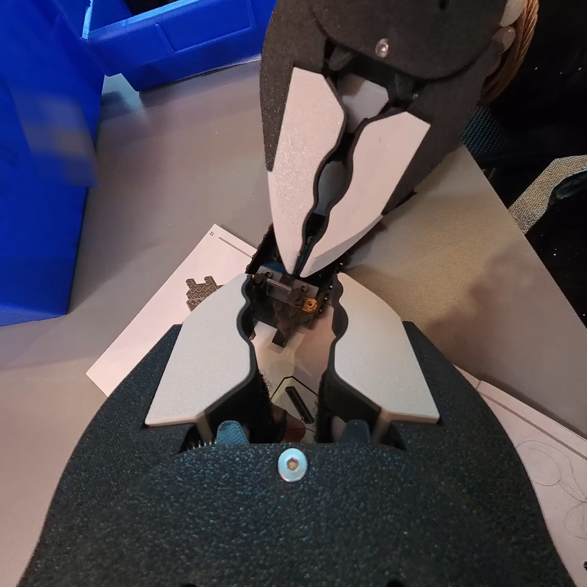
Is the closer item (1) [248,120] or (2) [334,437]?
(2) [334,437]

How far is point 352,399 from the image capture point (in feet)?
0.22

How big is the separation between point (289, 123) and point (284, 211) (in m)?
0.04

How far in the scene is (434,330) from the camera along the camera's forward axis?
0.463ft

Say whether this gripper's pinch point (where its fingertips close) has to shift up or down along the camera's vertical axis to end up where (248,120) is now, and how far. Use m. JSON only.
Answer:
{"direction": "up", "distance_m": 0.146}

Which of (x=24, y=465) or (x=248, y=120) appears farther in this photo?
(x=248, y=120)

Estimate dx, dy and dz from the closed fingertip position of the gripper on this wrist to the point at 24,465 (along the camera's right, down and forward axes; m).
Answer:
(-0.157, 0.109, 0.000)

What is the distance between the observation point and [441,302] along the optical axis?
0.478 feet

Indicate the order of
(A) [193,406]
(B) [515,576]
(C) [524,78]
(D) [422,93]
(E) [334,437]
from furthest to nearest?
(C) [524,78], (E) [334,437], (D) [422,93], (A) [193,406], (B) [515,576]

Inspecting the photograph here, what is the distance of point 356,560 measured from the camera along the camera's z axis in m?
0.04

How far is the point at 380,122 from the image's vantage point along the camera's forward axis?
0.11m

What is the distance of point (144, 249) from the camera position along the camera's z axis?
0.19 m

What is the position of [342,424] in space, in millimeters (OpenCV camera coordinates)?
(25, 68, 128)

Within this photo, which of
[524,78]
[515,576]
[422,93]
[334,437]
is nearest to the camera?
[515,576]

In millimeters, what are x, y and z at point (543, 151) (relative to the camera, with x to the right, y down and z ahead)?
(222, -125, 218)

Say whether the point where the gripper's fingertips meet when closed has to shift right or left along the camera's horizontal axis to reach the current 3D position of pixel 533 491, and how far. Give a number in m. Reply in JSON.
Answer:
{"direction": "right", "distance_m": 0.048}

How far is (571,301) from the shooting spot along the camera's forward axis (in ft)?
0.59

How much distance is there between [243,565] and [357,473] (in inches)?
0.94

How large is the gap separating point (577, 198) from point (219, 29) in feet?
1.19

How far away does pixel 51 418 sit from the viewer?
152 millimetres

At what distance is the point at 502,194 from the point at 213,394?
1.367 feet

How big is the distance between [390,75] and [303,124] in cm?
4.0

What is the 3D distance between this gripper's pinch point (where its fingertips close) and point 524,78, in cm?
23.8

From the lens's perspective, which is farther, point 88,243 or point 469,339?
point 88,243

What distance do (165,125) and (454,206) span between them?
10.13 inches

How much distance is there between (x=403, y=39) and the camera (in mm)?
93

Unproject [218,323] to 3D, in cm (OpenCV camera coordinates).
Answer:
(-2.8, 1.1, 9.3)
